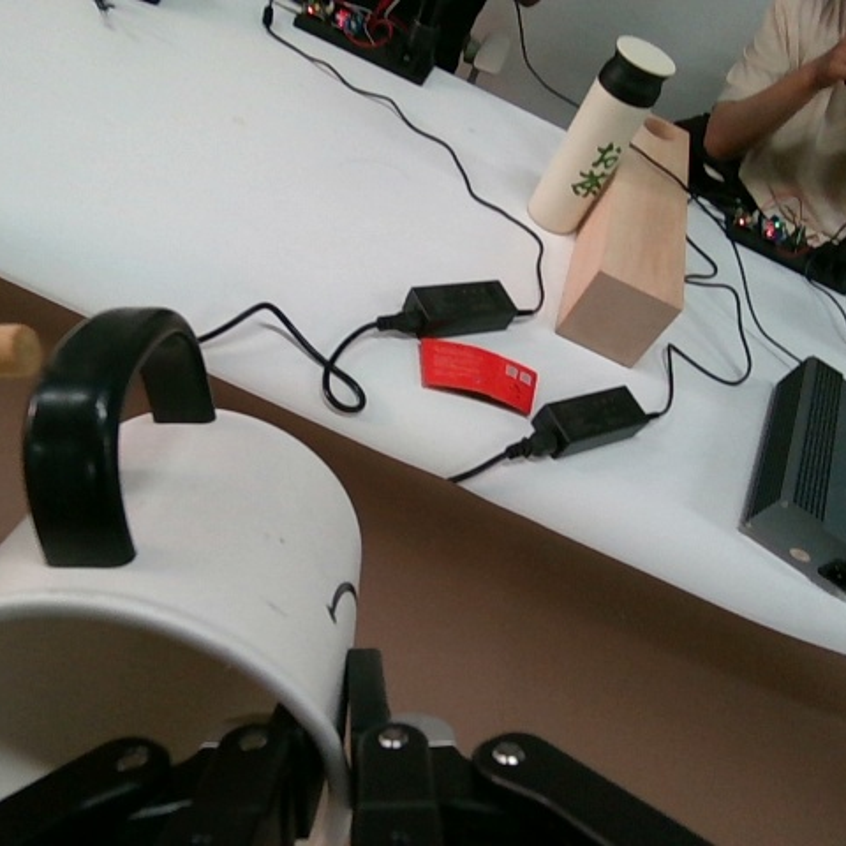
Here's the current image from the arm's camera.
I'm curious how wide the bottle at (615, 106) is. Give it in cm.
6.7 cm
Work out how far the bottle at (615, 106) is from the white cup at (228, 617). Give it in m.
0.760 m
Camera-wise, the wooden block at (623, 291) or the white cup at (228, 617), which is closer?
the white cup
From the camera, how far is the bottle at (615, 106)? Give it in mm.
720 mm
